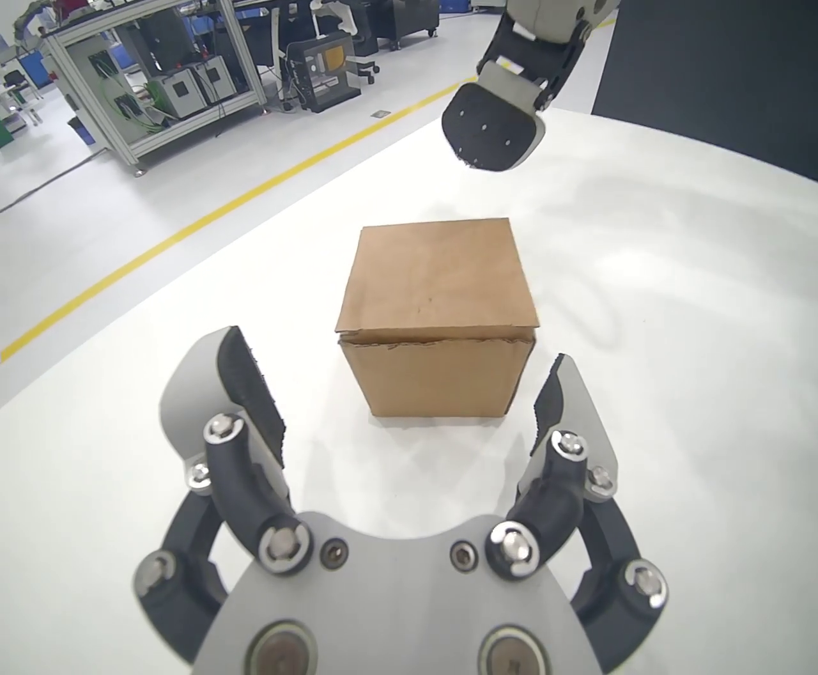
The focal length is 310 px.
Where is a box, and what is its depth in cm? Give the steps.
Pixel: (436, 326)
Endpoints: (336, 326), (536, 315)
Apparent span = √((536 - 336)² + (326 - 315)²) = 200 px
True span ≈ 8.0 cm
Depth = focal length × true span / apparent span = 310 × 8.0 / 200 = 12.4 cm
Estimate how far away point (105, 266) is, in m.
1.52
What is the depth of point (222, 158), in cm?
212.0
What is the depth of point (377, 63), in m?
3.15
